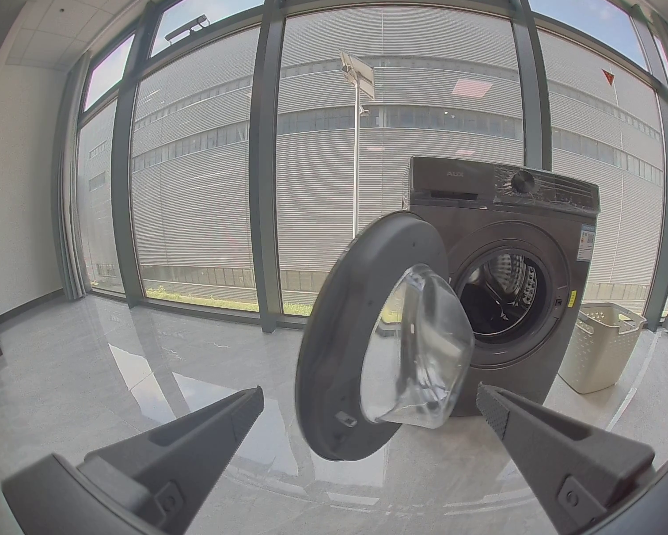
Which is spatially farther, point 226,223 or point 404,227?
point 226,223

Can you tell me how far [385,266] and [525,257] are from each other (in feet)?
1.706

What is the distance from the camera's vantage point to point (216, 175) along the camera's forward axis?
4.374ft

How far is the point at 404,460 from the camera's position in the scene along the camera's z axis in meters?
0.525

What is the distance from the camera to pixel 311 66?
1060 millimetres

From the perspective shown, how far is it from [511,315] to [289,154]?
1.297 m

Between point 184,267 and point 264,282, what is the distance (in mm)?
809

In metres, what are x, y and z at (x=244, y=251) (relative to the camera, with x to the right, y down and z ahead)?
(-0.564, -0.099, 1.410)

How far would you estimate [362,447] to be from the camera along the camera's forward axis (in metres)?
0.297

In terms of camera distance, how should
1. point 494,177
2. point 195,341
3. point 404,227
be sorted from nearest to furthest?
point 404,227 < point 494,177 < point 195,341

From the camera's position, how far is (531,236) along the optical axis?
18.36 inches

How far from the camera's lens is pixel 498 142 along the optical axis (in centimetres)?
92.7

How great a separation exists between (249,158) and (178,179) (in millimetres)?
722

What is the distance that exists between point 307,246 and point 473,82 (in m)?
1.299

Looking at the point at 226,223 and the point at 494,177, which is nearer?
the point at 494,177

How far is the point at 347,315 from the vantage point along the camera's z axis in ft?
0.804

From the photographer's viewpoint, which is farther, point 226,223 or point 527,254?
point 226,223

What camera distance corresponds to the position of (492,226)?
1.598 feet

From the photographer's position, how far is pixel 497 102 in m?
0.871

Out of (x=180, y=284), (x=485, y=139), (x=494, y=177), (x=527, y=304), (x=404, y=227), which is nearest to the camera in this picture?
(x=404, y=227)

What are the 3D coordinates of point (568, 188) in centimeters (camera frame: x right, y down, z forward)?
(61.4, -22.2, 40.3)

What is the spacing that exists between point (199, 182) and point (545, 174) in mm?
1749

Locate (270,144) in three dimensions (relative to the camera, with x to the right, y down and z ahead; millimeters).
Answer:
(-361, -670, 1168)
